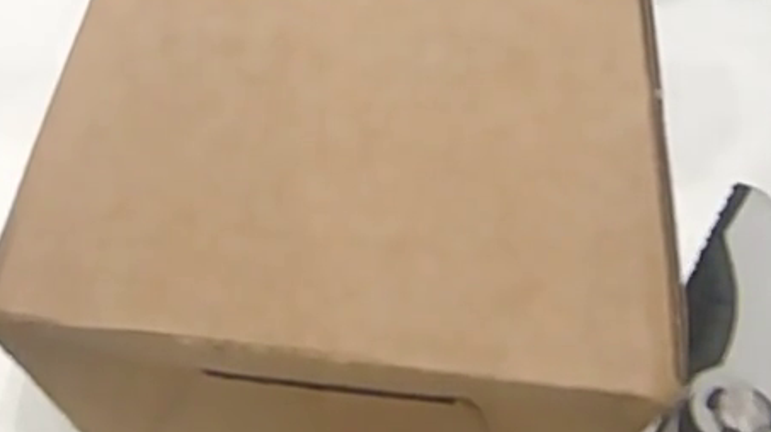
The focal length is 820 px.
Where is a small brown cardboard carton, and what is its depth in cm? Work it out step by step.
Position in the image: (346, 225)
Opposite edges: (35, 150), (667, 187)
Span in pixels = √((667 − 35)² + (187 − 150)²) = 633 px
Physical span ≈ 7.9 cm
Depth = focal length × physical span ÷ span in pixels = 820 × 7.9 ÷ 633 = 10.2 cm
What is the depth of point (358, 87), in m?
0.108
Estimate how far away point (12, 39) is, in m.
0.226
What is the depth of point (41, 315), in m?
0.091
